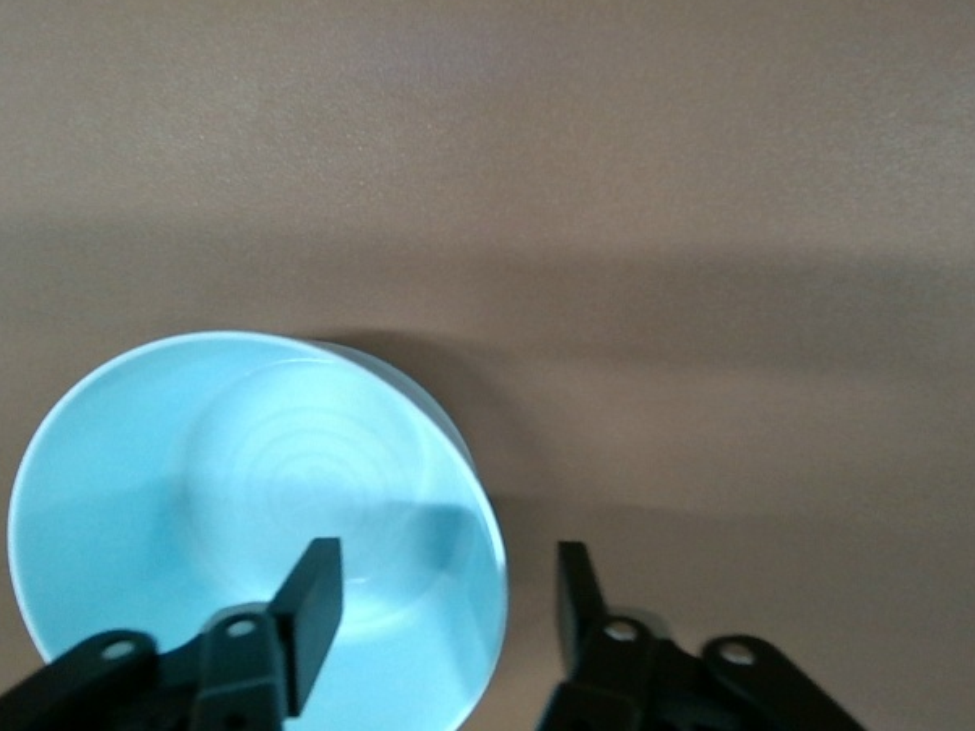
The camera is separated from the blue bowl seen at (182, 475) by 0.181m.
The up/down offset of the blue bowl from the tool axis, in the gripper's frame, is 0.020m up.
The left/right gap between the gripper fingers and the blue bowl measures 0.079m left.
